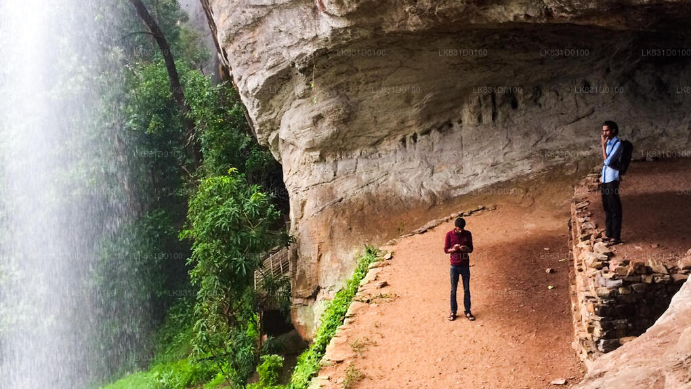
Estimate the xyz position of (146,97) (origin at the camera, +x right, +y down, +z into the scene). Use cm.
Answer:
(-568, -276, 1983)

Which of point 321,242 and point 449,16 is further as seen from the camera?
point 321,242

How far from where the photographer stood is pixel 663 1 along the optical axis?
865 cm

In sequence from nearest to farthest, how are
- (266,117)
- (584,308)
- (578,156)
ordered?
(584,308), (578,156), (266,117)

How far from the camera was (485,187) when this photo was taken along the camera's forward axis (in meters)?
13.1

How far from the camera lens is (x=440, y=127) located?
1414 centimetres

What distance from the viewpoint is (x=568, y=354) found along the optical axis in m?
6.36

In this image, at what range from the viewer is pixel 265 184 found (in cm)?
1802

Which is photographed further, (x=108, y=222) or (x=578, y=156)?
(x=108, y=222)

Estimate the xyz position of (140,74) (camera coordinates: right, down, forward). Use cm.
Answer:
(-620, -364, 2103)

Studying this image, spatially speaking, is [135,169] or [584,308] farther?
[135,169]

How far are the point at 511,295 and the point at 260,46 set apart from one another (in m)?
8.06

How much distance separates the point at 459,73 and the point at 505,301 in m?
6.52

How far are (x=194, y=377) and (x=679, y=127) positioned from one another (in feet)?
35.3

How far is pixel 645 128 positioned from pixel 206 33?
62.9ft

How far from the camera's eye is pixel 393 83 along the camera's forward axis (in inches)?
539

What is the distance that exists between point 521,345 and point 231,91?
41.9 feet

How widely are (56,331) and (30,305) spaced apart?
978 millimetres

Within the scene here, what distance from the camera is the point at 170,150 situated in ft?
65.3

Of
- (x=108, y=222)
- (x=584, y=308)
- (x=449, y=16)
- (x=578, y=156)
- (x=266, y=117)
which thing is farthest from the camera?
(x=108, y=222)

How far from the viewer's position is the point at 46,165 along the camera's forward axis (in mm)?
17861

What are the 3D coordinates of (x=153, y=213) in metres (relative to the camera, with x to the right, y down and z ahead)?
(-5.27, 0.53, 19.09)

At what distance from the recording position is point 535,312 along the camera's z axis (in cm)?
748
